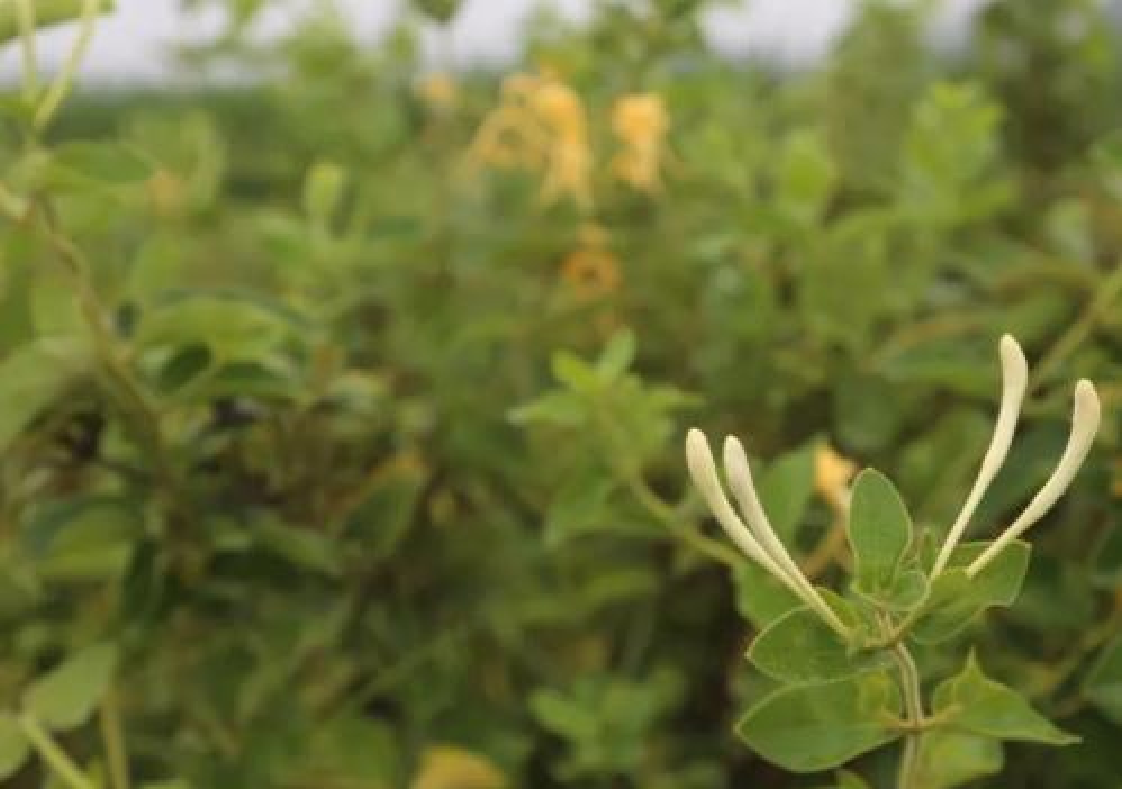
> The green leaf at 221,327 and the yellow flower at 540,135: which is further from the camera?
yellow flower
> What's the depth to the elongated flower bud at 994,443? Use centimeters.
42.5
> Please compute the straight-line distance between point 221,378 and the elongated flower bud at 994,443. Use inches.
9.8
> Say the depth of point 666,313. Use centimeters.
83.0
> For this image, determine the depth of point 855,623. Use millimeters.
447
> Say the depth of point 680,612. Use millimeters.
760
